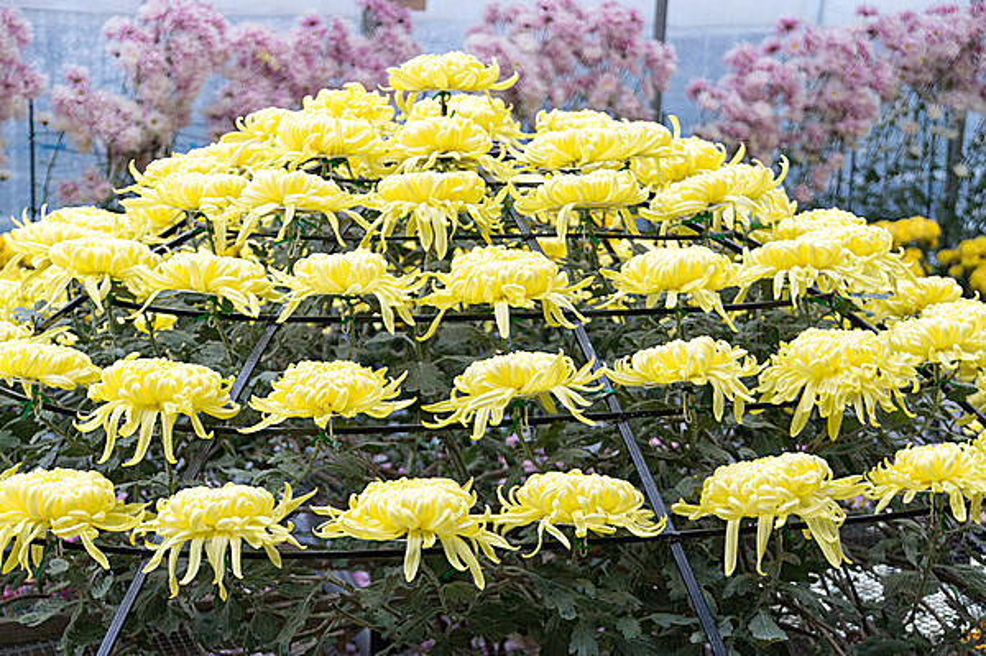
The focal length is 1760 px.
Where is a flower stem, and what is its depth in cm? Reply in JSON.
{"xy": [927, 559], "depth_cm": 172.2}
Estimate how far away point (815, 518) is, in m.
1.571
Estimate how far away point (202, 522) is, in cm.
149.9
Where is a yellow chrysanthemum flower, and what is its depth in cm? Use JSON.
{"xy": [418, 522], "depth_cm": 149.1}
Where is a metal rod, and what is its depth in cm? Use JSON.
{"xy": [449, 314], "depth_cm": 174.7}
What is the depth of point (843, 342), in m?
1.674
